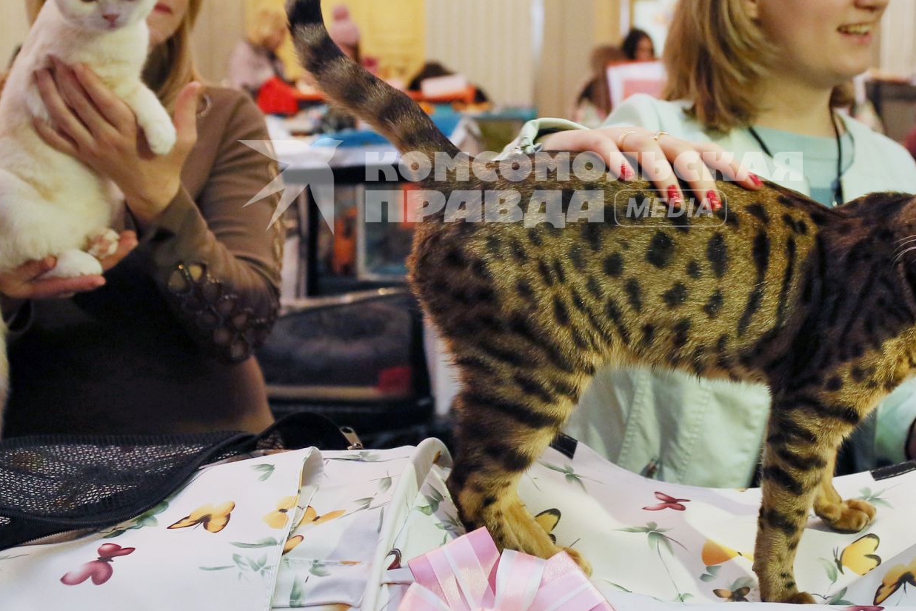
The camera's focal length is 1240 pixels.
What's the distance to the black cord necklace from the camera position? Answer in centimeters. It's about 132.6 cm away.
The smiling woman at (774, 121) and the bengal cat at (697, 289): which one is nearer to the camera? That's the bengal cat.
Estimate the extra distance from the camera to the spot at (826, 30) compared with the spot at (828, 406). Answer in centimeters. Something like 28.8 cm.
Could you work out the distance between the black cord necklace at (836, 155) and the spot at (779, 129)? Answer in centimeters. About 6.8 cm, straight-line.
Farther one, the white scottish fold cat at (44, 177) or the spot at (779, 129)? The spot at (779, 129) is deeper.
Checking: how far is the bengal cat at (697, 289) from the white scottish fold cat at (44, 177)? Answer in centimeters. It comes to 54.5 cm.
